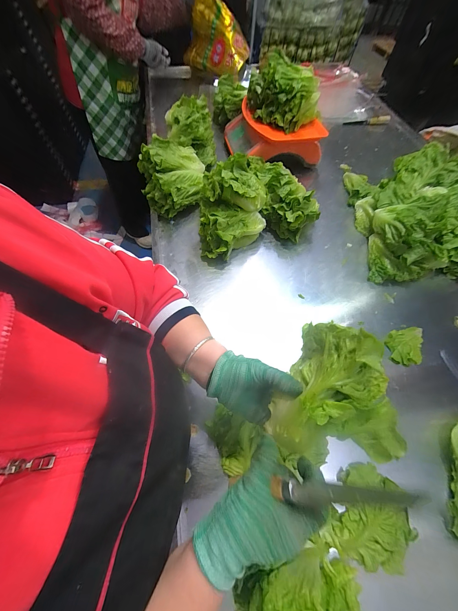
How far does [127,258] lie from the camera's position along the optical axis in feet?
0.989

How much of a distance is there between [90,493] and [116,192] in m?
1.956

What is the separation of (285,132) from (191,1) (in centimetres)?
94.2

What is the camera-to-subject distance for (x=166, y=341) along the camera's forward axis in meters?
0.317

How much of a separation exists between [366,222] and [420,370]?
43.1 cm

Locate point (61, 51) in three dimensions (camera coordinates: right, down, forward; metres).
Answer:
(-0.716, -1.086, 0.986)

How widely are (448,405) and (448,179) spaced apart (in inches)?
26.85

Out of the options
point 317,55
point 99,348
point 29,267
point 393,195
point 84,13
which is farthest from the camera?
point 317,55

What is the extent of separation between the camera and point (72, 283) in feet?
0.594

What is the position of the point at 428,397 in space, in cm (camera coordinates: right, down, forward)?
(43.3, 19.8, 49.8)

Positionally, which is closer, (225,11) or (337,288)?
(337,288)

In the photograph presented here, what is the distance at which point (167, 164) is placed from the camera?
63.3cm

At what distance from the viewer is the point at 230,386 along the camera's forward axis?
289 millimetres

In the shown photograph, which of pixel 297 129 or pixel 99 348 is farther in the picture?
pixel 297 129

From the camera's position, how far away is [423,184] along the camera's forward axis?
706 mm

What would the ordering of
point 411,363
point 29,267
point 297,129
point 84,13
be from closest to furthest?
1. point 29,267
2. point 411,363
3. point 297,129
4. point 84,13

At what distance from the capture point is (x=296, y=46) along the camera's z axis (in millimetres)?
1734

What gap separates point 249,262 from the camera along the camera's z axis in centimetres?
61.0

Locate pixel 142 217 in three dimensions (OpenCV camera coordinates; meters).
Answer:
(-0.672, -0.684, 1.785)

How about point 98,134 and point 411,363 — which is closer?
point 411,363

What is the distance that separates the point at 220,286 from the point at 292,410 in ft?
1.231

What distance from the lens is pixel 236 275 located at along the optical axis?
591 millimetres

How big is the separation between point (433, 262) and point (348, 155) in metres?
0.586
